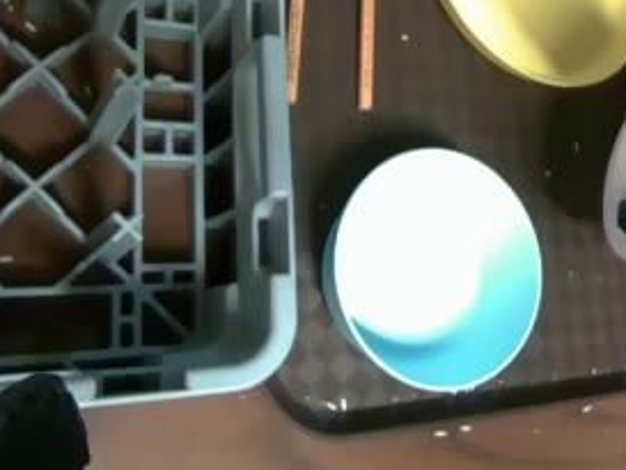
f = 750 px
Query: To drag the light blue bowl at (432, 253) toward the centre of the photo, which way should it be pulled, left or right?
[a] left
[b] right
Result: [a] left
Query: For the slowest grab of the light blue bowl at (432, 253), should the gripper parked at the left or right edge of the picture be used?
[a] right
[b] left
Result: [b] left
